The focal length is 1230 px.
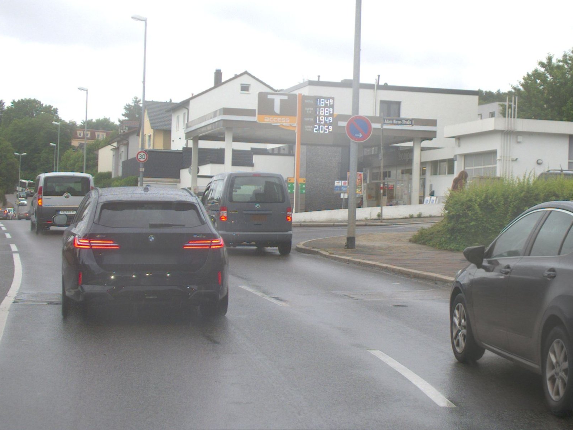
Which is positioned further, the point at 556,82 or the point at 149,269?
the point at 556,82

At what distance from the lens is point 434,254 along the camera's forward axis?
25318 mm

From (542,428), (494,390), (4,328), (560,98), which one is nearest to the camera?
(542,428)

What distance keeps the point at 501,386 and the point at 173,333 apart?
4.32 m

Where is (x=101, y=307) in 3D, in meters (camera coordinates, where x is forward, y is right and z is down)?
(13.30, -2.01, 1.00)

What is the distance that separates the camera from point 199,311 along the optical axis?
43.3 feet

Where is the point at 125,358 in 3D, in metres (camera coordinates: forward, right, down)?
(10.71, -1.41, 1.25)

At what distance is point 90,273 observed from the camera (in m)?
12.8

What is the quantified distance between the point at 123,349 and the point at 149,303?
1.80ft

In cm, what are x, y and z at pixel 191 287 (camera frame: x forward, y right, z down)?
(1292, -100, 76)

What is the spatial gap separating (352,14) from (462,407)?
19.1 meters

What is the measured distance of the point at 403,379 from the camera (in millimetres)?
9759

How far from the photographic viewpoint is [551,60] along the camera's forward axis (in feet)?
237

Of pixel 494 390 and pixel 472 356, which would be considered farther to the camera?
pixel 472 356

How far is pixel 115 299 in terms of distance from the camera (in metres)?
12.8

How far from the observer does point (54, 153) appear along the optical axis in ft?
41.3

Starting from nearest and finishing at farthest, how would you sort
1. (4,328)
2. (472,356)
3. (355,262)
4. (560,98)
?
(472,356) < (4,328) < (355,262) < (560,98)

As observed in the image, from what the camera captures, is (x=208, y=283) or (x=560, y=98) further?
(x=560, y=98)

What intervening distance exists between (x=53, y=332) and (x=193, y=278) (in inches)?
61.3

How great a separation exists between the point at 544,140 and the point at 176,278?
4003cm

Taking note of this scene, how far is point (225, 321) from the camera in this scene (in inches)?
516

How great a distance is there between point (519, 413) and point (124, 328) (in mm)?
5546

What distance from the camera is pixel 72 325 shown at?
1276 centimetres
